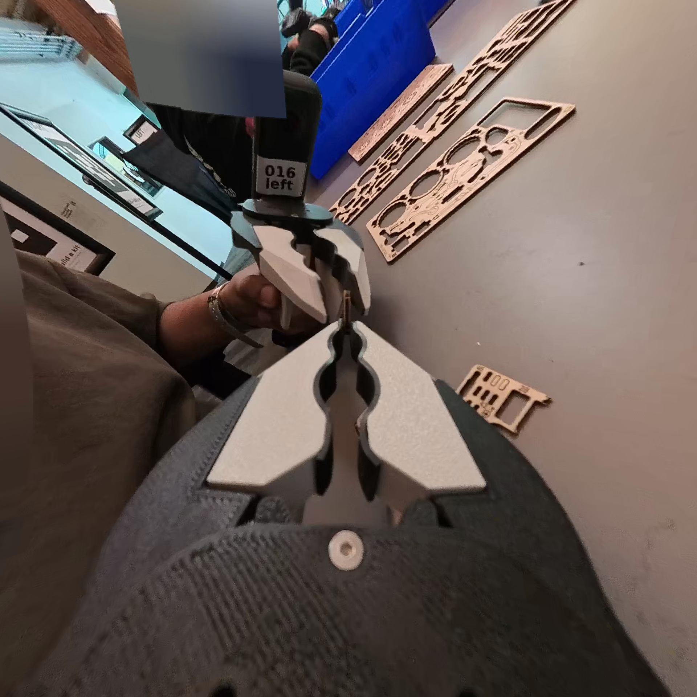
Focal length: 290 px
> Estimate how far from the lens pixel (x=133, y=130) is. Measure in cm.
About 135.9 cm.
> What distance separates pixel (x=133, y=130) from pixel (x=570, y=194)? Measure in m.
About 1.879 m.
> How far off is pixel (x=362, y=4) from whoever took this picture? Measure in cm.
About 93.1 cm.
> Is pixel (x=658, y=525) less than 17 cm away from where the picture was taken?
Yes.
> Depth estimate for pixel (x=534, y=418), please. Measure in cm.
About 13.0 cm.
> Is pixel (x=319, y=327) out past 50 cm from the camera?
No.
